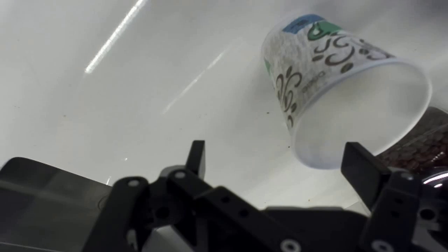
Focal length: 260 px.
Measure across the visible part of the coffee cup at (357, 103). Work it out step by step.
Real size ≈ 9.8 cm
Opposite edges: (330, 22), (374, 154)
Size in pixels = √((374 − 330)² + (154 − 22)²) = 139 px
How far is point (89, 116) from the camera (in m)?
0.26
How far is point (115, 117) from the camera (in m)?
0.26
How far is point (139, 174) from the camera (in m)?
0.33
